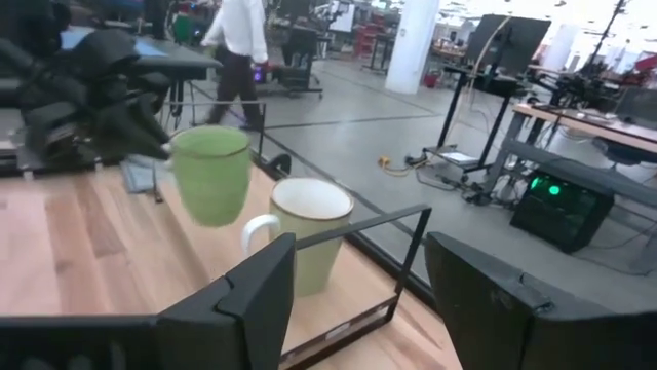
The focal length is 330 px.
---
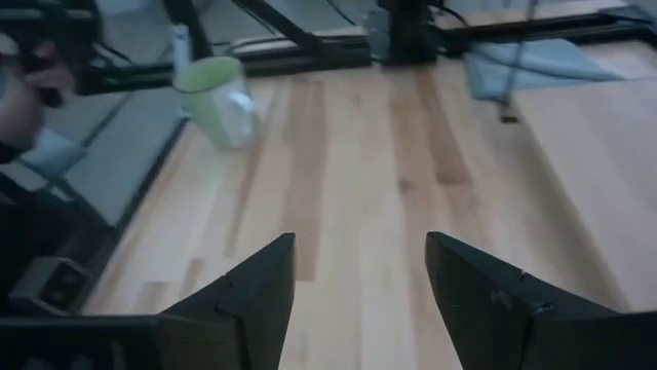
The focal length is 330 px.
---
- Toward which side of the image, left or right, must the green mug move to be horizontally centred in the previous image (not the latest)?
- right
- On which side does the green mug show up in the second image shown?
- left
